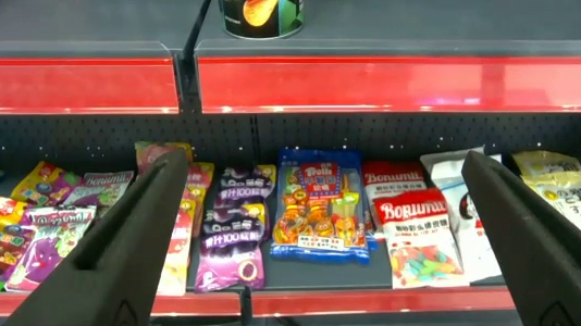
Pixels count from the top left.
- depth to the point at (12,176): 73.6 centimetres
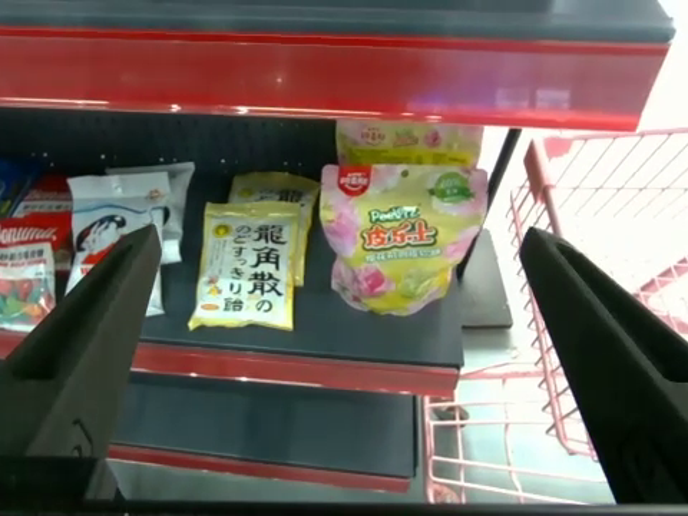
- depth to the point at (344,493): 93.8 centimetres
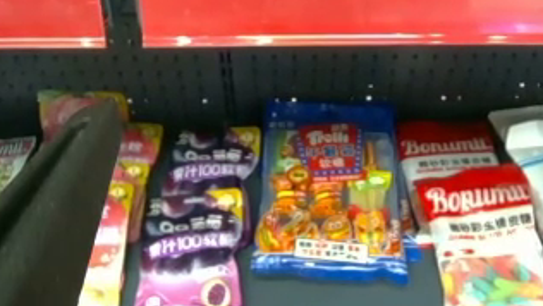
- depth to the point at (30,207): 10.1 centimetres
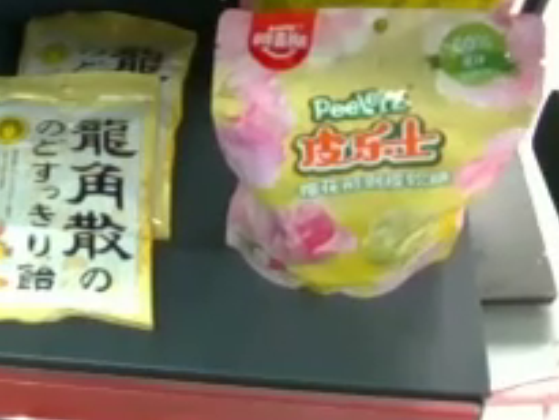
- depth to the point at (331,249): 57.4 centimetres
